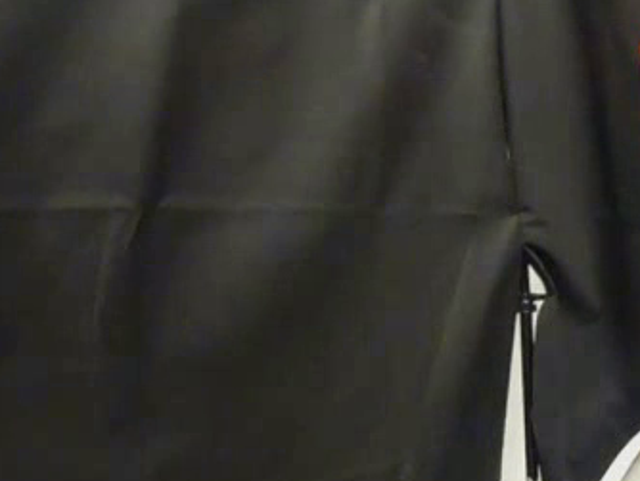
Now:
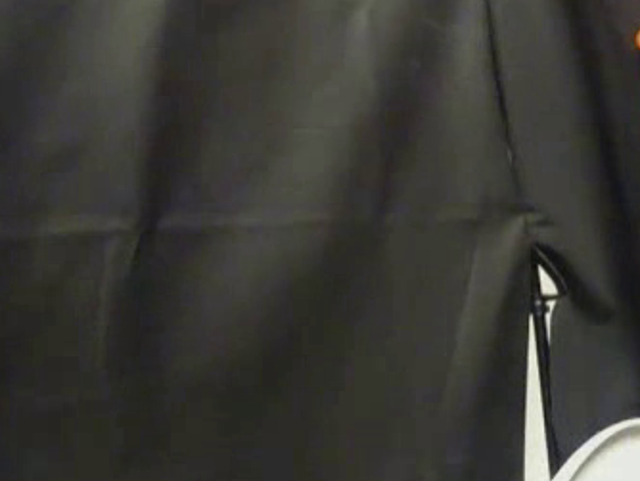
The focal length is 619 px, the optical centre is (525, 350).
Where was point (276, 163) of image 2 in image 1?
[280, 152]
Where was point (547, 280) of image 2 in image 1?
[536, 280]
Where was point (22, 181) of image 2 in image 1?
[31, 155]
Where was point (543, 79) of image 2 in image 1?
[547, 82]
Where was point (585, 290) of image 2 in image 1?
[573, 291]
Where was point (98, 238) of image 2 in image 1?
[101, 215]
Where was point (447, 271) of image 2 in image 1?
[438, 265]
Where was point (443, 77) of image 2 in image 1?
[449, 75]
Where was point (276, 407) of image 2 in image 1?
[262, 389]
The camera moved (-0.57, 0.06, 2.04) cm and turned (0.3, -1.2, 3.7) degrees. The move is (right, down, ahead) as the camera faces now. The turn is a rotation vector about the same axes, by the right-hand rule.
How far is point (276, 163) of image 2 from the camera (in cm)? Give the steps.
In image 1: (280, 152)
Lens distortion: too large to triangulate
Estimated depth ≈ 71.0 cm
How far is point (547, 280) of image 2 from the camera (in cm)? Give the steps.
In image 1: (536, 280)
Lens distortion: too large to triangulate
Estimated depth ≈ 117.3 cm
